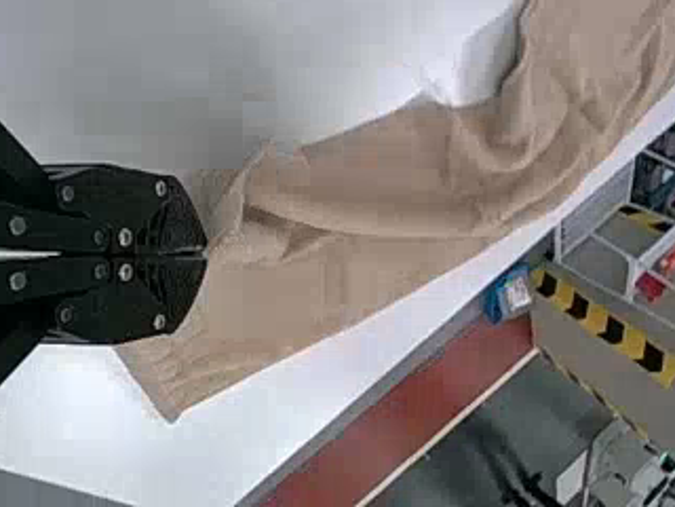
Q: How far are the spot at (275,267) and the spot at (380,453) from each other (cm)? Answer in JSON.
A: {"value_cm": 251.2}
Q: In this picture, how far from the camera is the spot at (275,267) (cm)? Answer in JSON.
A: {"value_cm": 41.4}
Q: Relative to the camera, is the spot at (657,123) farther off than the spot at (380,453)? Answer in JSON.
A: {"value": false}
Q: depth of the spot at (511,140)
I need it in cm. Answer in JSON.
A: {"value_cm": 44.9}
